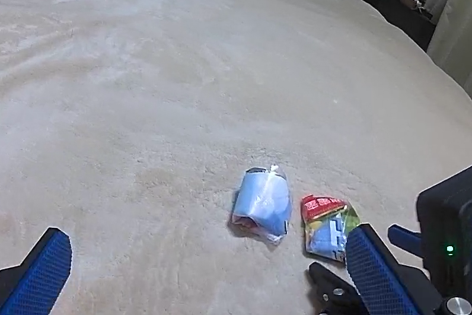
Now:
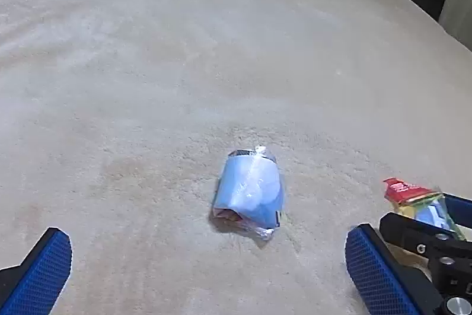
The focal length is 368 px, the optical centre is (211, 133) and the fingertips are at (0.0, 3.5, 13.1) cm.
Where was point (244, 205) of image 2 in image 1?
[260, 214]
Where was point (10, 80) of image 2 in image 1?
[47, 91]
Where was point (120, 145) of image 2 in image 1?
[151, 157]
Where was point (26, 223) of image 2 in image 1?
[74, 223]
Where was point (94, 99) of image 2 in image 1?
[125, 114]
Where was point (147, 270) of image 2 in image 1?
[180, 265]
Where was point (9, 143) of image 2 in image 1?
[52, 150]
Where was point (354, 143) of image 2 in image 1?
[348, 166]
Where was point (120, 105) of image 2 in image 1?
[148, 122]
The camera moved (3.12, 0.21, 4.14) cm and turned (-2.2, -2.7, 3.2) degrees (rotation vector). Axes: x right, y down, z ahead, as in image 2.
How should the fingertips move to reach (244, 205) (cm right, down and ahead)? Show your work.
Same point in image 1: (260, 214)
Lens distortion: small
Without the rotation = (260, 214) rotated by (2.2, 2.7, -3.2) degrees = (281, 197)
Shift in x = 281 - 244 = 37 px
Pixels from centre = 281 - 211 = 70 px
Depth = (focal length · move right - pixels from centre · move ahead) / shift = (368 · 3.12 - 70 · 4.14) / 37 = (1148.16 - 289.8) / 37 = 858.36 / 37 = 23.2 cm
Right of the camera = (x - centre x) · depth / focal length = (244 - 211) · 23.2 / 368 = 2.1 cm
Down from the camera = (y - centre y) · depth / focal length = (205 - 133) · 23.2 / 368 = 4.5 cm
From the fingertips = (right, down, depth) - fingertips = (2.1, 4.5, 23.2) - (0.0, 3.5, 13.1) = (2.1, 1.0, 10.1) cm
Between the fingers? no
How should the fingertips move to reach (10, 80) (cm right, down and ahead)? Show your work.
Same point in image 1: (47, 91)
Lens distortion: too large to triangulate
Estimated depth ≈ 27.6 cm
Right of the camera ≈ -17.0 cm
Down from the camera ≈ -4.5 cm
From the fingertips = (right, down, depth) - fingertips = (-17.0, -4.5, 27.6) - (0.0, 3.5, 13.1) = (-17.0, -8.0, 14.5) cm
Between the fingers? no
